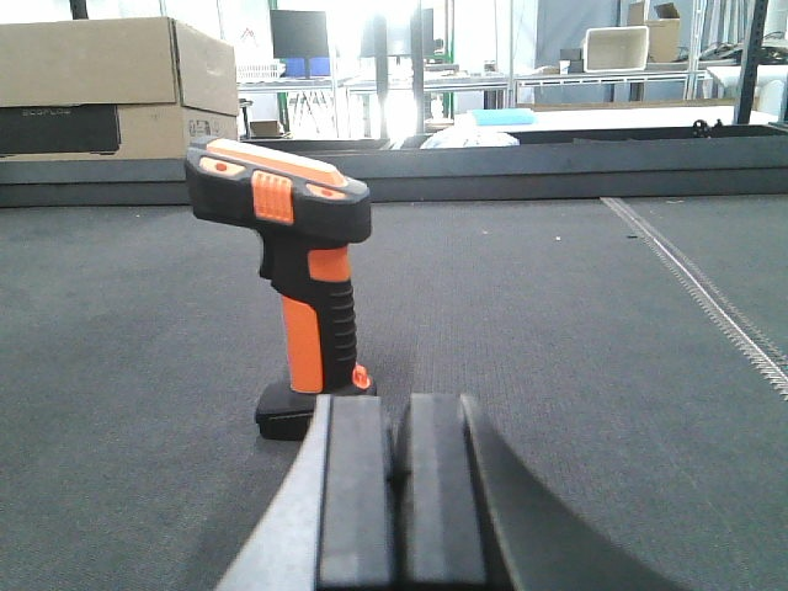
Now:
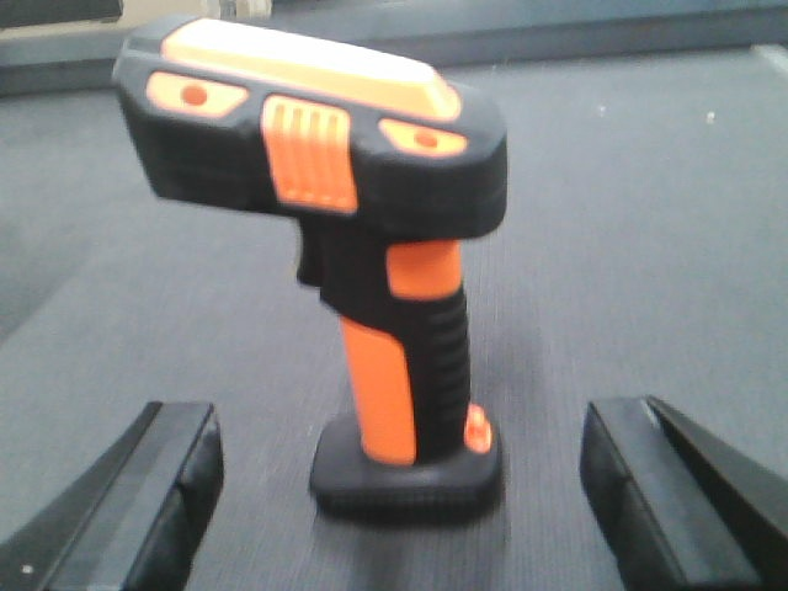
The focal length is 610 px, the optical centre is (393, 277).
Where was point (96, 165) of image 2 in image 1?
[92, 255]
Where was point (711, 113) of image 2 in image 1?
[558, 237]
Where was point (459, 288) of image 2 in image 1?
[348, 280]
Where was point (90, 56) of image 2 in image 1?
[88, 178]
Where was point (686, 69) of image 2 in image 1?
[549, 210]
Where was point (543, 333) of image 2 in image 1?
[418, 352]
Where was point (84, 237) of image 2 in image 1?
[86, 298]
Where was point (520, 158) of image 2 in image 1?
[421, 259]
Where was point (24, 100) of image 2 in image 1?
[24, 210]
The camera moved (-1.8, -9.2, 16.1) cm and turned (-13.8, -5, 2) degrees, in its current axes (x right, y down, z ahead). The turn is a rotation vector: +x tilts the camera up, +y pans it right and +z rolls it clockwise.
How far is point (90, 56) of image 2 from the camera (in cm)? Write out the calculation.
In image 1: (88, 178)
Lens distortion: small
Without the rotation = (88, 178) rotated by (13.8, 5, -2) degrees = (128, 36)
Parallax in x = 128 - 90 = 38 px
Pixels from centre = 128 - 393 = -265 px
Depth = (focal length × move right - pixels from centre × move ahead) / parallax = (610 × (-1.8) - (-265) × 16.1) / 38 = (-1098 - (-4266.5)) / 38 = 3168.5 / 38 = 83.4 cm
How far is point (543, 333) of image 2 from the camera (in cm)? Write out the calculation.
In image 1: (418, 352)
Lens distortion: small
Without the rotation = (418, 352) rotated by (13.8, 5, -2) degrees = (472, 202)
Parallax in y = 202 - 333 = -131 px
Pixels from centre = 202 - 277 = -75 px
Depth = (focal length × move down - pixels from centre × move ahead) / parallax = (610 × (-9.2) - (-75) × 16.1) / (-131) = (-5612 - (-1207.5)) / (-131) = -4404.5 / (-131) = 33.6 cm
